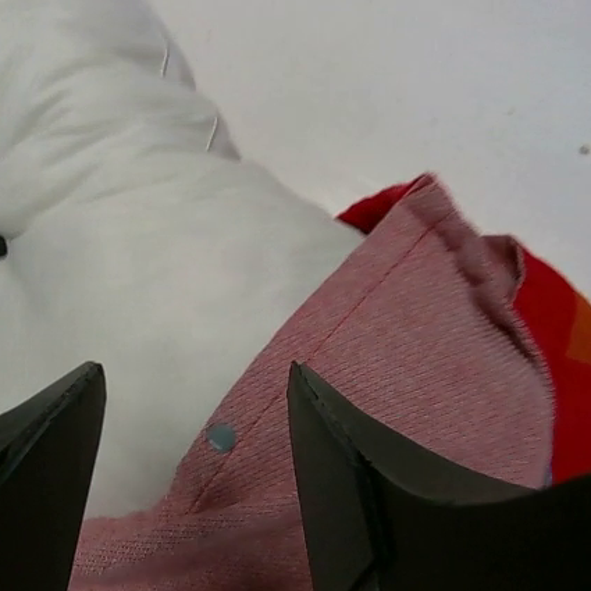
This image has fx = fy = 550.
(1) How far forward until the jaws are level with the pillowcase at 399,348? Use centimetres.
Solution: Estimated 4.0 cm.
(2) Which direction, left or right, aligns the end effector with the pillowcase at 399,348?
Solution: Right, I think.
